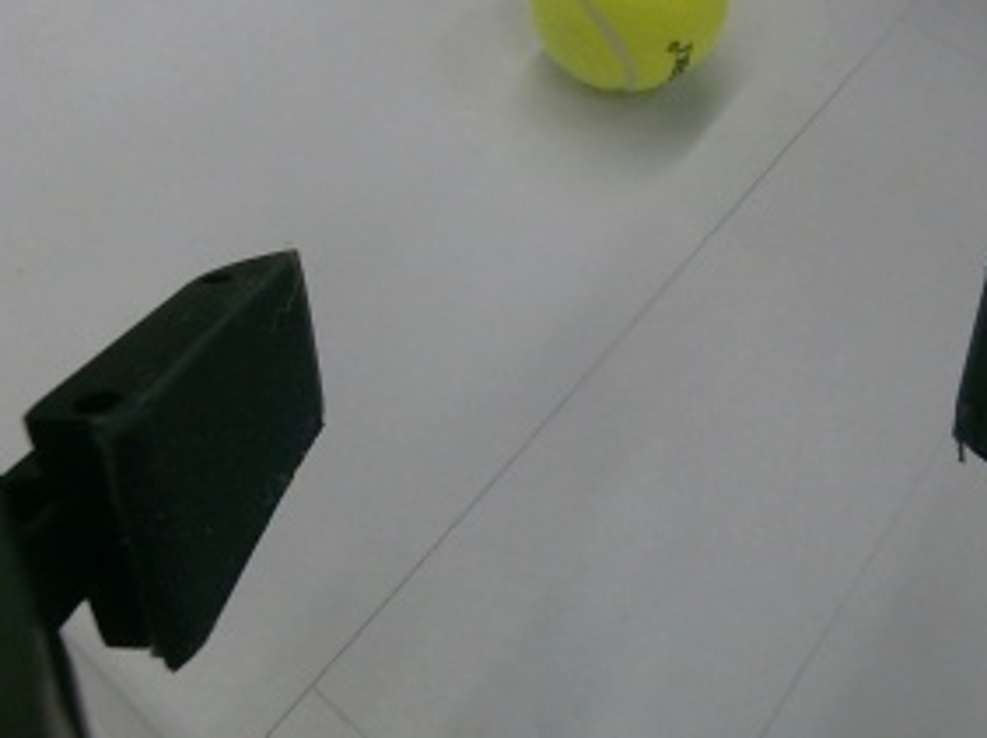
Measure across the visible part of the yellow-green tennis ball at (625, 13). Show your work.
Real span ≈ 6.0 cm
Endpoints: (533, 13), (722, 13)
Span in the image = 722 - 533 = 189 px
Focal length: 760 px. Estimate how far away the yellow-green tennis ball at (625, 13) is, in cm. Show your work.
Depth = focal length * real span / span in the image = 760 * 6.0 / 189 = 24.1 cm
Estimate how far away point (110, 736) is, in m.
0.173
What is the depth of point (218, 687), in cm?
17.8
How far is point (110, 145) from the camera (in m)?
0.252
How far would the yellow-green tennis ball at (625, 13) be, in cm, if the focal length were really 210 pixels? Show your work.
Depth = focal length * real span / span in the image = 210 * 6.0 / 189 = 6.7 cm
